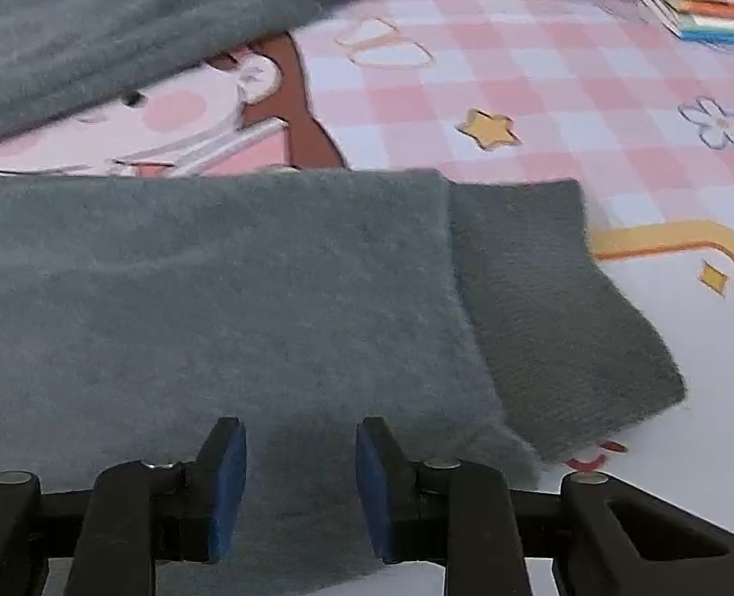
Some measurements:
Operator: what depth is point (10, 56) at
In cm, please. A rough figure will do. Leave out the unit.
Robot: 27
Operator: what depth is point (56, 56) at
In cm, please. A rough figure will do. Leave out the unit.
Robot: 27
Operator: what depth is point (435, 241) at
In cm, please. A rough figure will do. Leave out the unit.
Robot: 18
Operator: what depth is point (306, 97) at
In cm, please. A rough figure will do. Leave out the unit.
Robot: 28
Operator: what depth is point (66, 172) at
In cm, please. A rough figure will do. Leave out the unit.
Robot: 25
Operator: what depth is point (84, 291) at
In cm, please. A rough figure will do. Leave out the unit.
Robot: 19
